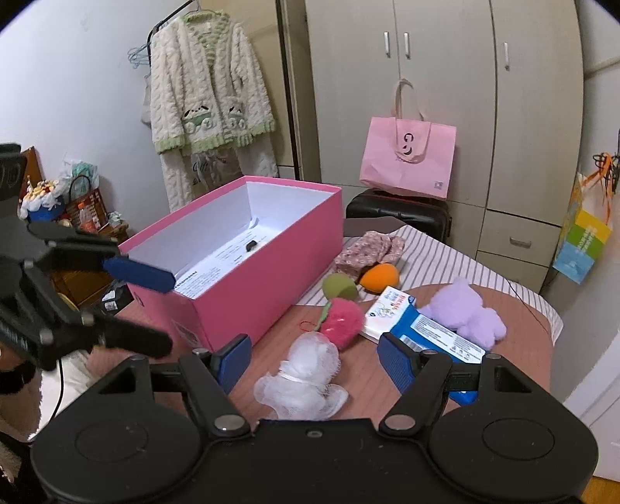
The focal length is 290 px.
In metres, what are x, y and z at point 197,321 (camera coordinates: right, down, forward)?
(-0.107, 0.043, 0.252)

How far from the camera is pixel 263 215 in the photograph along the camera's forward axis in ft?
1.764

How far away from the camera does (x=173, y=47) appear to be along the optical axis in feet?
2.484

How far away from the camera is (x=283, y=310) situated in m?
0.367

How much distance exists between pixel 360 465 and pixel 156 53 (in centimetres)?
129.6

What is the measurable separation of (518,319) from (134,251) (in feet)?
1.784

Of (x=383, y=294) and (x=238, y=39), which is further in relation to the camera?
(x=238, y=39)

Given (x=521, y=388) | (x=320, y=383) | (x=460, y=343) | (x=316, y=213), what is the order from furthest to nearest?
1. (x=316, y=213)
2. (x=460, y=343)
3. (x=320, y=383)
4. (x=521, y=388)

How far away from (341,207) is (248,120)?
971 mm

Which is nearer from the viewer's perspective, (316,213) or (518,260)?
(316,213)

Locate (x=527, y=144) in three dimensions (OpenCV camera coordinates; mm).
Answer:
(738, -452, 720)

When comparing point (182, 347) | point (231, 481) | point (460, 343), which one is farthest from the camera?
point (182, 347)

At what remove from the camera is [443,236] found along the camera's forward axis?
0.897 meters

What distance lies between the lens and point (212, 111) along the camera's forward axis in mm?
985

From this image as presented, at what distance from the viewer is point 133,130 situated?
1245 millimetres

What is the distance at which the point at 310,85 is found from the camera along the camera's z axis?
1.174 metres

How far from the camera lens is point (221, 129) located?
1044mm

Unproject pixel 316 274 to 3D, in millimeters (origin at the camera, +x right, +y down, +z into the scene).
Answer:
(4, -1, 421)

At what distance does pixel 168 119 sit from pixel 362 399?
1109mm

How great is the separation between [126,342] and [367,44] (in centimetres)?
112.6

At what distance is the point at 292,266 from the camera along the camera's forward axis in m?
0.356

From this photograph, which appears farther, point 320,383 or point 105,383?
point 320,383

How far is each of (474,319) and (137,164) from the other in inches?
68.30
